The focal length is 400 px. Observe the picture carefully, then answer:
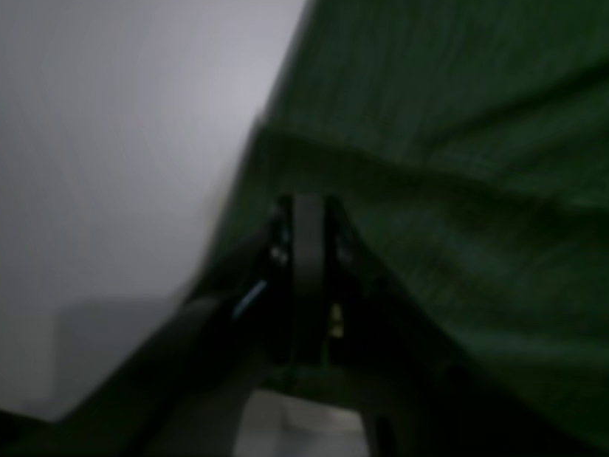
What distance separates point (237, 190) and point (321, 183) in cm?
3.3

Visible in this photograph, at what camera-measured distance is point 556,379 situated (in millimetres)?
146

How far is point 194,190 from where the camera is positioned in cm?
16.0

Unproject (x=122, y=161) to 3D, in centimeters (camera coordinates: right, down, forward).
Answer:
(-7.4, -2.7, 16.4)

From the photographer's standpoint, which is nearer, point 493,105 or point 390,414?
point 390,414

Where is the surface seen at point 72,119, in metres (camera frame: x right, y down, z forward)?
(-0.096, -0.045, 0.168)

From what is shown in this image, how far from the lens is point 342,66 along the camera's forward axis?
160mm

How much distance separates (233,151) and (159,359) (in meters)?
0.11

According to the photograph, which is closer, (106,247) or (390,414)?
(390,414)

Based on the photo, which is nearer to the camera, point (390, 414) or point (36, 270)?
point (390, 414)

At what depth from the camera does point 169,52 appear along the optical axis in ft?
0.55

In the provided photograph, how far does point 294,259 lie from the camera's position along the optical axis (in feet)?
0.32

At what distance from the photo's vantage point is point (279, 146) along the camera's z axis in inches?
6.25

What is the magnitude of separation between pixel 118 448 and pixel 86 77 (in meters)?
0.17

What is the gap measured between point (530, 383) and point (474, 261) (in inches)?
1.95

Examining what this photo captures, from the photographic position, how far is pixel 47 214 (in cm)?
16.5

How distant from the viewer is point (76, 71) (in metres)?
0.17

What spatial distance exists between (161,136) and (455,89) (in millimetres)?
117

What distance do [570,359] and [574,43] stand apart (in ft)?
0.39

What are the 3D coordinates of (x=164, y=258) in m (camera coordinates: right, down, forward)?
(-0.055, 0.012, 0.159)

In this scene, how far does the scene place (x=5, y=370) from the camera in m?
0.16
